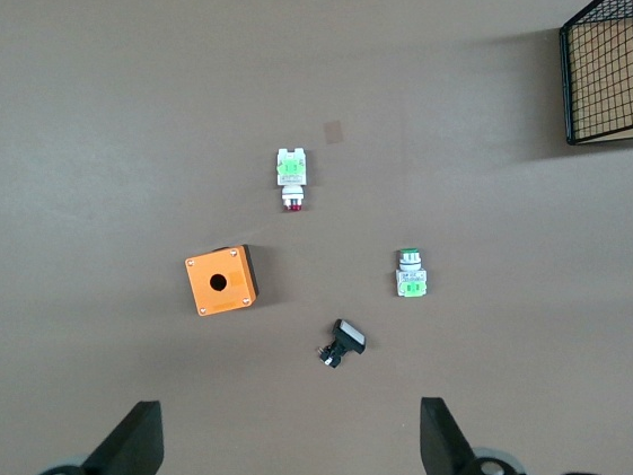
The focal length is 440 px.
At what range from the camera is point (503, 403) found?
62.0 centimetres

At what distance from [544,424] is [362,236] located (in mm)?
381

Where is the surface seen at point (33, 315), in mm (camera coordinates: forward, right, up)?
(634, -412, -113)

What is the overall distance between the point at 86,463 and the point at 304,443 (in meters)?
0.577

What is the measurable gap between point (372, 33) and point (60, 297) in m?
0.576

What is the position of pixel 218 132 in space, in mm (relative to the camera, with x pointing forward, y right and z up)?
(606, -135, 145)

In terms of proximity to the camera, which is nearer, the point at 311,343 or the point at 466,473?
the point at 466,473

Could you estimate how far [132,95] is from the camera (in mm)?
606

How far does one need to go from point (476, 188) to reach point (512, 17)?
233 mm

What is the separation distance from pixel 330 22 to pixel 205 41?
170 millimetres

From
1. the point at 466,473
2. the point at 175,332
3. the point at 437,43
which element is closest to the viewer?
the point at 466,473

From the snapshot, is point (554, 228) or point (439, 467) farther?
point (554, 228)

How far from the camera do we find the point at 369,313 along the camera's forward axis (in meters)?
0.617

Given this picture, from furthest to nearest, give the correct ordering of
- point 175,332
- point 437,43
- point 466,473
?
point 175,332, point 437,43, point 466,473

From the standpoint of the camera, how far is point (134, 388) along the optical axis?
637 mm

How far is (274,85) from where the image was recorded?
59.9cm

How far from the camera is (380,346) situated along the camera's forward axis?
62.0 cm

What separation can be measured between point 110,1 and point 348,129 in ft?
1.205

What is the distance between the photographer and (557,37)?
1.908ft

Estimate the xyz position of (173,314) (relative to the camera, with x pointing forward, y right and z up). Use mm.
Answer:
(627, -205, -110)

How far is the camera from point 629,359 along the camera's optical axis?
0.609 metres

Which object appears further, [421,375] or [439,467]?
[421,375]

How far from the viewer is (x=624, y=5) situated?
476 millimetres
